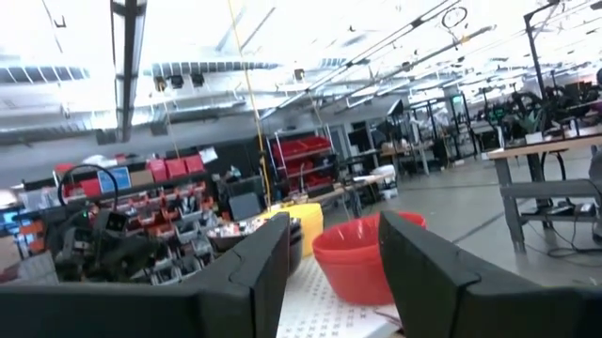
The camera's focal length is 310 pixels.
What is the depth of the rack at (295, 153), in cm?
472.9
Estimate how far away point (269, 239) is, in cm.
8.0
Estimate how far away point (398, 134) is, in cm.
569.4
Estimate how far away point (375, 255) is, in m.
0.26
